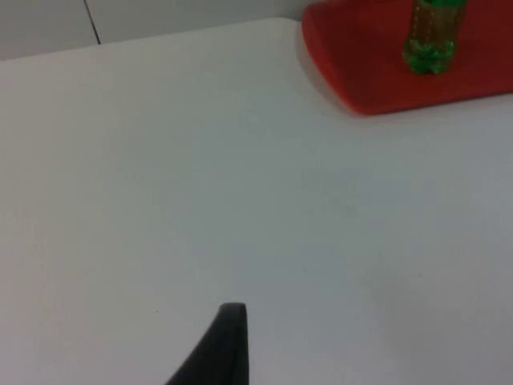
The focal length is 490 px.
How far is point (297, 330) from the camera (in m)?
0.428
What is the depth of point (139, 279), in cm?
46.7
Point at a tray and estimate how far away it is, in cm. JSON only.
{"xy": [377, 72], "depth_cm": 65.0}
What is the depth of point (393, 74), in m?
0.645
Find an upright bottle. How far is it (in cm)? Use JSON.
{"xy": [432, 41], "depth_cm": 60.4}
